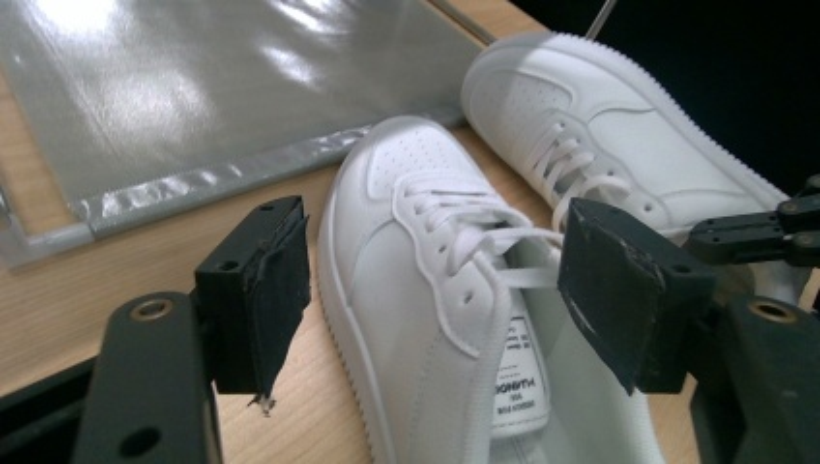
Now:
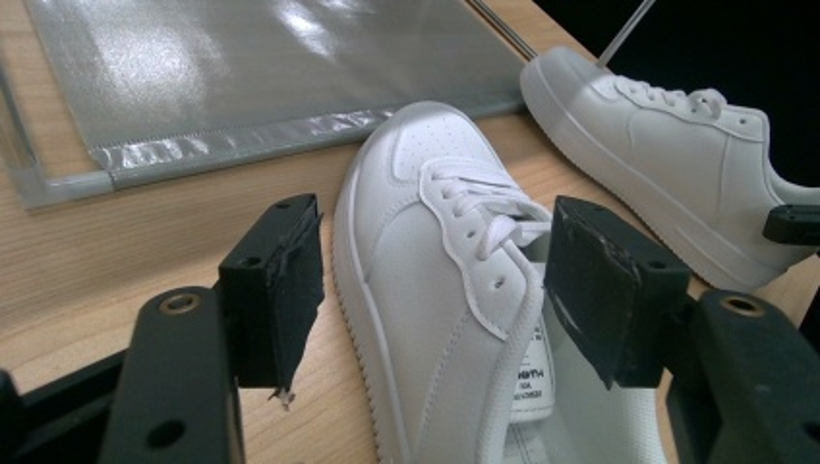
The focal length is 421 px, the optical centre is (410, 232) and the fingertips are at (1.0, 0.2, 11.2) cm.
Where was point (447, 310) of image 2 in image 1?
[422, 329]
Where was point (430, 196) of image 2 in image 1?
[403, 213]
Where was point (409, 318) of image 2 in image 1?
[388, 340]
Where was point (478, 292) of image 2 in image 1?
[449, 309]
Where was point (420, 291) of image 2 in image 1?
[398, 312]
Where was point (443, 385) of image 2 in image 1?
[423, 408]
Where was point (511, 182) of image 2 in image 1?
[488, 189]
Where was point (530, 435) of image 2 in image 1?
[531, 447]
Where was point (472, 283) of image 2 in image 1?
[443, 300]
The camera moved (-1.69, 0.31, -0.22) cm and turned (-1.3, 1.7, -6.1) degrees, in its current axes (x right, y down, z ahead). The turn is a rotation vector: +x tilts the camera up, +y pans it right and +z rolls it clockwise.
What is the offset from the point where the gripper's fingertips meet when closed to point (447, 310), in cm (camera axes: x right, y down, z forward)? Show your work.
Same point in image 1: (422, 329)
Lens distortion: small
Without the rotation = (422, 329) rotated by (1.3, -1.7, 6.1) degrees = (400, 319)
Disparity in x = 400 - 447 = -47 px
Pixels from centre = 400 - 410 = -10 px
Depth = (focal length * move right - pixels from centre * move ahead) / disparity = (421 * (-1.69) - (-10) * (-0.22)) / (-47) = (-711.49 - 2.2) / (-47) = -713.69 / (-47) = 15.2 cm
Right of the camera = (x - centre x) * depth / focal length = (447 - 410) * 15.2 / 421 = 1.3 cm
Down from the camera = (y - centre y) * depth / focal length = (310 - 232) * 15.2 / 421 = 2.8 cm
Offset = (right, down, depth) - fingertips = (1.3, 2.8, 15.2) - (1.0, 0.2, 11.2) = (0.3, 2.6, 4.0) cm
Is that point where the fingertips would close? no
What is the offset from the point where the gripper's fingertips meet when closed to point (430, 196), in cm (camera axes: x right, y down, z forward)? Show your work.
Same point in image 1: (403, 213)
Lens distortion: small
Without the rotation = (403, 213) rotated by (1.3, -1.7, 6.1) degrees = (393, 202)
Disparity in x = 393 - 430 = -37 px
Pixels from centre = 393 - 410 = -17 px
Depth = (focal length * move right - pixels from centre * move ahead) / disparity = (421 * (-1.69) - (-17) * (-0.22)) / (-37) = (-711.49 - 3.74) / (-37) = -715.23 / (-37) = 19.3 cm
Right of the camera = (x - centre x) * depth / focal length = (430 - 410) * 19.3 / 421 = 0.9 cm
Down from the camera = (y - centre y) * depth / focal length = (196 - 232) * 19.3 / 421 = -1.7 cm
Offset = (right, down, depth) - fingertips = (0.9, -1.7, 19.3) - (1.0, 0.2, 11.2) = (-0.1, -1.9, 8.1) cm
Is that point where the fingertips would close? no
